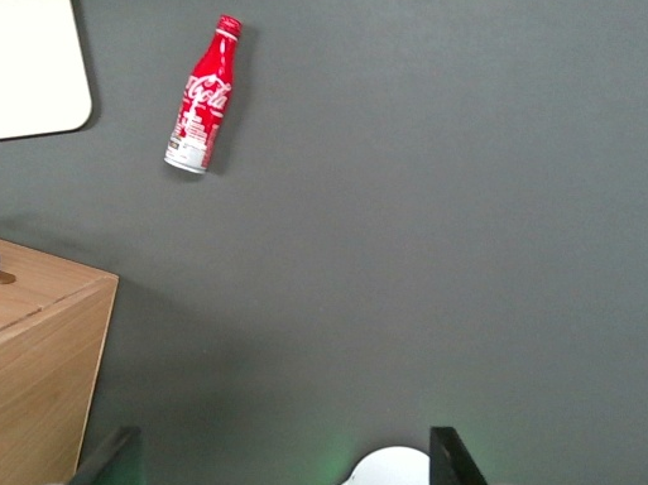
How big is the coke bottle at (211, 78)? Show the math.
True span ≈ 18.9 cm
Edge pixels: (182, 168), (232, 17)
Apparent span = √((232 − 182)² + (168 − 17)²) = 159 px
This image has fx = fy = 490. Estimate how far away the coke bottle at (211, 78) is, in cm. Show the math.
Depth = focal length × true span ÷ apparent span = 490 × 18.9 ÷ 159 = 58.2 cm
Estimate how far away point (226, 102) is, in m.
0.604
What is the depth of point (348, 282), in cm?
68.0
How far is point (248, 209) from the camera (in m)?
0.657
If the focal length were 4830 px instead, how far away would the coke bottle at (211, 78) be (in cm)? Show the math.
Depth = focal length × true span ÷ apparent span = 4830 × 18.9 ÷ 159 = 574.1 cm
